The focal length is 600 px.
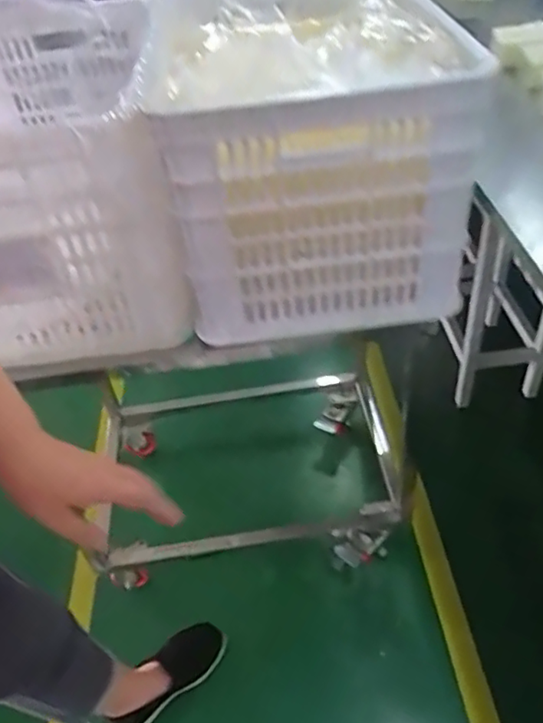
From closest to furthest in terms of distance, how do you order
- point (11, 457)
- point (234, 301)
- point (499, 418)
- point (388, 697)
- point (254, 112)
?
point (11, 457) < point (254, 112) < point (234, 301) < point (388, 697) < point (499, 418)

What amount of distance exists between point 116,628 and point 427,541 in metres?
0.626

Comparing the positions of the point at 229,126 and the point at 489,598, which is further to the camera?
the point at 489,598

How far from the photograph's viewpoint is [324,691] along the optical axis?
107.8 cm

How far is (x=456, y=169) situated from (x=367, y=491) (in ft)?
3.032

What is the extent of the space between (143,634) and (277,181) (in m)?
0.907

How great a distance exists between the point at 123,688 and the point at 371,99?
940 millimetres

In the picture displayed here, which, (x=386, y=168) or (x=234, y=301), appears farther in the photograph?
(x=234, y=301)

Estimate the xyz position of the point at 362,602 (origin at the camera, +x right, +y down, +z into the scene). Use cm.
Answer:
(17.7, 46.9, 116.4)

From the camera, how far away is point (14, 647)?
730mm

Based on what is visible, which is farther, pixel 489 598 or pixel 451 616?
pixel 489 598

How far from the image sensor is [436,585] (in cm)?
115.9

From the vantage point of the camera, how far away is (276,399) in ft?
4.777

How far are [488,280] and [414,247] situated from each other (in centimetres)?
95.2

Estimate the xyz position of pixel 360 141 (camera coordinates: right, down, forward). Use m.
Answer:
(0.092, -0.230, 0.619)

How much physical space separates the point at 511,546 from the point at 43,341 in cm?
129.3

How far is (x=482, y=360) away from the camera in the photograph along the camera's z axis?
145.0 centimetres

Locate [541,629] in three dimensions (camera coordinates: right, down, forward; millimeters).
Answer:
(693, 691, 1529)

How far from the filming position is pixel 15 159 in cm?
61.4

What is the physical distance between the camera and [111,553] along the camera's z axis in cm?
114.9

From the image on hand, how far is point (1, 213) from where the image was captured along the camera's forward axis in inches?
25.41

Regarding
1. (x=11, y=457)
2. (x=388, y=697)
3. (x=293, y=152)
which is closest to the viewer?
(x=11, y=457)

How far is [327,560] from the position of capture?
1.206 m
